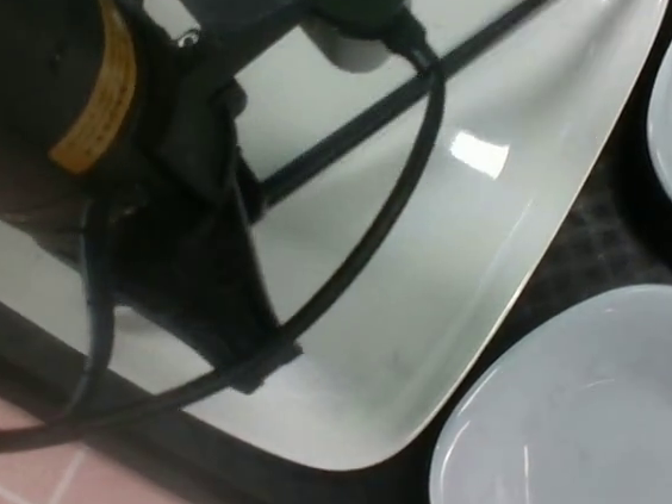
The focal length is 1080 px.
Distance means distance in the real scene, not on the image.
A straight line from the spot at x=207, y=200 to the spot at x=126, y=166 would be 2.9 cm long.
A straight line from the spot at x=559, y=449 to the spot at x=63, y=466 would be 17.5 cm long.
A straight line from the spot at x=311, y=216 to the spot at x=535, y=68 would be 9.7 cm long.
